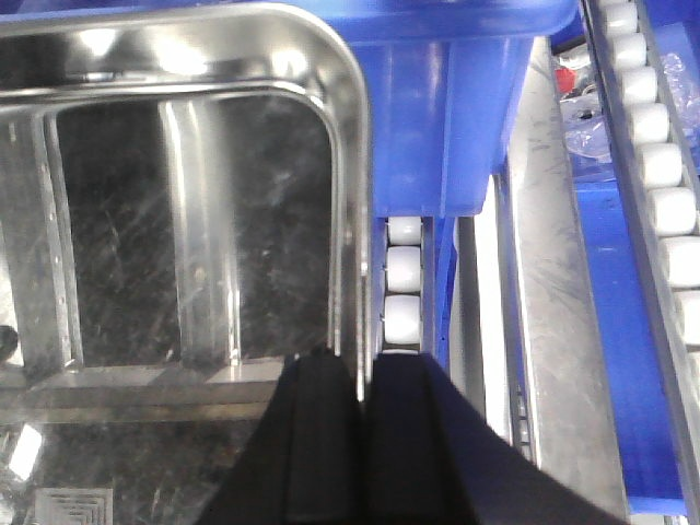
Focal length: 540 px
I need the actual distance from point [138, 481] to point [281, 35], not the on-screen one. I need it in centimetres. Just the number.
15.1

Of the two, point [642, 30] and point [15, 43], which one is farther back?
point [642, 30]

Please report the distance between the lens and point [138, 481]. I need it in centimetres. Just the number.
18.4

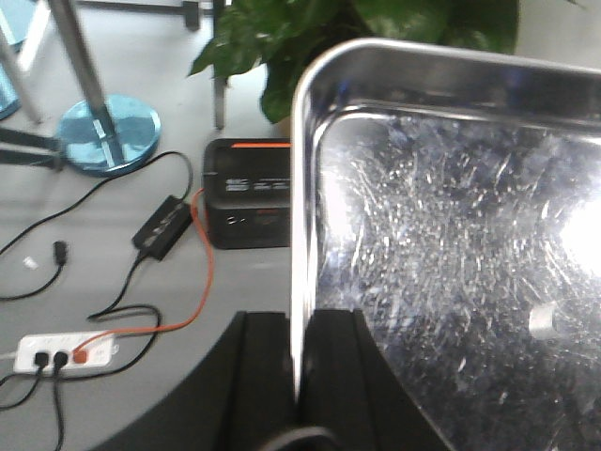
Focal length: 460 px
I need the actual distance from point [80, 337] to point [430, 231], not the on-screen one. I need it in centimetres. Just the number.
118.5

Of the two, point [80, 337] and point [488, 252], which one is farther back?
point [80, 337]

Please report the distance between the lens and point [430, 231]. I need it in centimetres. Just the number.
17.1

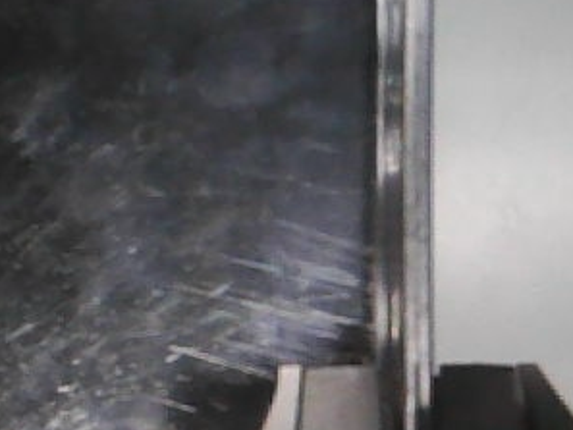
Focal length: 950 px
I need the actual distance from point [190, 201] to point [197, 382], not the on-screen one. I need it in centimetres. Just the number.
2.9

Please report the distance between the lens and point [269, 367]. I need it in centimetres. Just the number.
15.2

